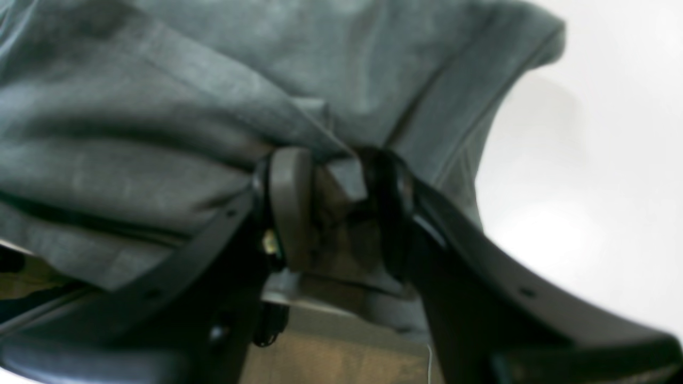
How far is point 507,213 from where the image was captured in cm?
11.2

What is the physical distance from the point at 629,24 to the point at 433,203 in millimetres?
93

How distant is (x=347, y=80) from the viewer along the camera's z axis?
0.337ft

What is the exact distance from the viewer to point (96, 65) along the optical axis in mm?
101

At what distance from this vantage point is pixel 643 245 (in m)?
0.11

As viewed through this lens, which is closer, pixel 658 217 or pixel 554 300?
pixel 554 300

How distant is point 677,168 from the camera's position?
0.330ft

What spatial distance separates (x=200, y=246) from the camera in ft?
0.23

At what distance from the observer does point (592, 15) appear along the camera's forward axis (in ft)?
0.32

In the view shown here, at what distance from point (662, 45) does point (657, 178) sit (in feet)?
0.15

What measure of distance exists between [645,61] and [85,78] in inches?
7.58

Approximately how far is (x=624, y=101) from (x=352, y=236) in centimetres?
10.5

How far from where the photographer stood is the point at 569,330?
0.04 meters

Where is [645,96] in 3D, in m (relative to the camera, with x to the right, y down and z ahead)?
(0.104, -0.033, 0.099)

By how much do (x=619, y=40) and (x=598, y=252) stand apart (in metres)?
0.07

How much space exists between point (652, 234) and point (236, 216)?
145 millimetres

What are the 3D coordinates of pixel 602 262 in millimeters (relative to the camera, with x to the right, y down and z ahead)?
(98, 26, 108)

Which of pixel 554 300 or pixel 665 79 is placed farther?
pixel 665 79

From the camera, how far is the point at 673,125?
99 millimetres

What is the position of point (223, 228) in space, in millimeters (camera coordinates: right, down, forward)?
(-30, 9, 75)
